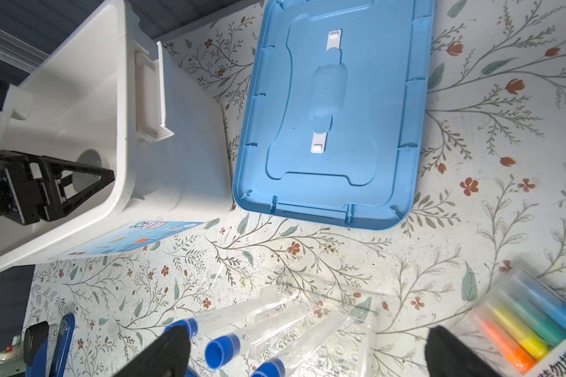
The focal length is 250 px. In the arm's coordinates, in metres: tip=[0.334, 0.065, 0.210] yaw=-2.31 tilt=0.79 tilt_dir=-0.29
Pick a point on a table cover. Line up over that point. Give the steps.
Table cover: pixel (538, 139)
Where the gripper would land: (376, 287)
Error right in the image ≈ 0.161 m
Error up in the image ≈ 0.133 m
Image right, in the arm's axes = (cos(yaw), sin(yaw)) = (cos(-2.31), sin(-2.31)) = (-0.674, -0.739)
Image up, in the arm's axes = (-sin(yaw), cos(yaw)) = (0.739, -0.674)
Move = error right × image right + error up × image up = 0.161 × (-0.674, -0.739) + 0.133 × (0.739, -0.674) = (-0.010, -0.209) m
New position = tip + move = (0.334, 0.065) + (-0.010, -0.209) = (0.324, -0.144) m
Distance to move = √((-0.010)² + (-0.209)²) = 0.209 m
Lined up already (within 0.02 m)? 0.209 ≥ 0.02, so no
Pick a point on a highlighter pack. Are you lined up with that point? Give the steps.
Highlighter pack: pixel (561, 339)
Where the gripper would land: (376, 287)
Error right in the image ≈ 0.144 m
Error up in the image ≈ -0.029 m
Image right, in the arm's axes = (cos(yaw), sin(yaw)) = (cos(-2.31), sin(-2.31)) = (-0.674, -0.739)
Image up, in the arm's axes = (-sin(yaw), cos(yaw)) = (0.739, -0.674)
Move = error right × image right + error up × image up = 0.144 × (-0.674, -0.739) + (-0.029) × (0.739, -0.674) = (-0.118, -0.087) m
New position = tip + move = (0.334, 0.065) + (-0.118, -0.087) = (0.216, -0.022) m
Distance to move = √((-0.118)² + (-0.087)²) = 0.147 m
Lined up (within 0.02 m)? 0.147 ≥ 0.02, so no
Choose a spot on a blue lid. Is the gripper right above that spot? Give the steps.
Blue lid: pixel (330, 101)
Where the gripper would land: (376, 287)
Error right in the image ≈ -0.043 m
Error up in the image ≈ 0.222 m
Image right, in the arm's axes = (cos(yaw), sin(yaw)) = (cos(-2.31), sin(-2.31)) = (-0.674, -0.739)
Image up, in the arm's axes = (-sin(yaw), cos(yaw)) = (0.739, -0.674)
Move = error right × image right + error up × image up = -0.043 × (-0.674, -0.739) + 0.222 × (0.739, -0.674) = (0.193, -0.118) m
New position = tip + move = (0.334, 0.065) + (0.193, -0.118) = (0.527, -0.053) m
Distance to move = √(0.193² + (-0.118)²) = 0.226 m
Lined up (within 0.02 m)? 0.226 ≥ 0.02, so no
